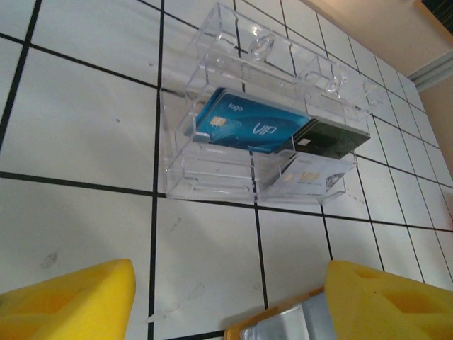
[request] To slide the blue card at (248, 128) until it touches the dark card at (332, 139), which way, left or right, must the blue card at (248, 128) be pushed as seen in the image?
[reply] right
[request] Relative to the pale card at (311, 176), is a rightward gripper move in the camera view a move toward or away from it?
[reply] toward
[request] To close up the packing gap between the gripper and the pale card at (311, 176), which direction should the pale card at (311, 176) be pushed, as seen from the camera, right or left?
[reply] left
